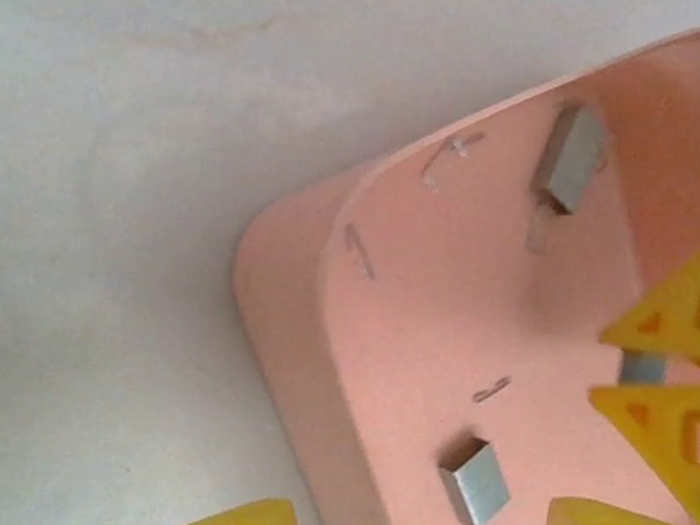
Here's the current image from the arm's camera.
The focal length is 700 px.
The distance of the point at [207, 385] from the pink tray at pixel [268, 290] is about 2.9 centimeters.
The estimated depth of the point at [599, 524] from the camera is 7.8 centimeters.
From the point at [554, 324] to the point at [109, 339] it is 11.0 centimeters.
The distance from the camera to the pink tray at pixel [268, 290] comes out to 11.1 centimeters.
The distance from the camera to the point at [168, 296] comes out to 12.6 centimeters.
